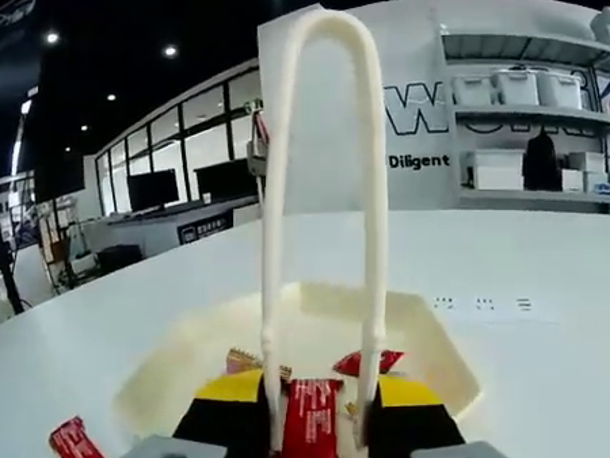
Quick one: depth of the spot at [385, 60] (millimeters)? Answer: 2123 mm.
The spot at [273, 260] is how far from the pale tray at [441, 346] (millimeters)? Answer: 134 mm.
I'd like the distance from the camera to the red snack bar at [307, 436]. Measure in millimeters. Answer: 101 mm.
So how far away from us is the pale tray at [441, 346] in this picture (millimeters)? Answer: 147 mm.
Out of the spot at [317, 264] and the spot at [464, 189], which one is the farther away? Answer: The spot at [464, 189].
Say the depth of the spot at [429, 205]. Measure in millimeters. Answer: 2269 mm.
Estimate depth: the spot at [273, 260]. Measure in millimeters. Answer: 69 mm.
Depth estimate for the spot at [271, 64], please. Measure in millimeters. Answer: 2388 mm.
